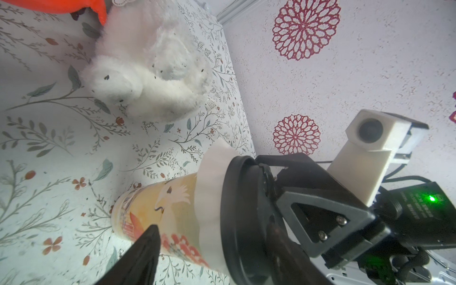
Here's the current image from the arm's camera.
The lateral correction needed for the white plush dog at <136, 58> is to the left.
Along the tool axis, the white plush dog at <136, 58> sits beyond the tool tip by 13.5 cm.
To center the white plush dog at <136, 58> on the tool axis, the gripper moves 8.9 cm to the left and 8.5 cm up.
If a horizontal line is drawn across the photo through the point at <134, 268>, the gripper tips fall above it.
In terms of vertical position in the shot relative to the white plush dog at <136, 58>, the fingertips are further down.
